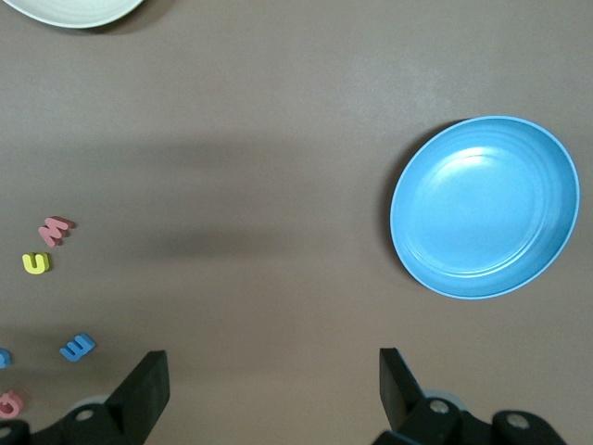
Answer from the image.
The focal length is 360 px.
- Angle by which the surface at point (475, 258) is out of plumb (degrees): 84°
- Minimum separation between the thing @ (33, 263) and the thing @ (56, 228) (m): 0.013 meters
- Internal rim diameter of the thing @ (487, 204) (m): 0.187 meters
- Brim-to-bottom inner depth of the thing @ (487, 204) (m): 0.021 meters
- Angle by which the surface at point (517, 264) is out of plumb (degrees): 58°
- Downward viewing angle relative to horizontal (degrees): 75°
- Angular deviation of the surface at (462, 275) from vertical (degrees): 64°
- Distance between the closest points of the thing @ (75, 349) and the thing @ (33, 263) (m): 0.086 meters
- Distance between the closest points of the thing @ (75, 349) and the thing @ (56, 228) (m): 0.114 meters
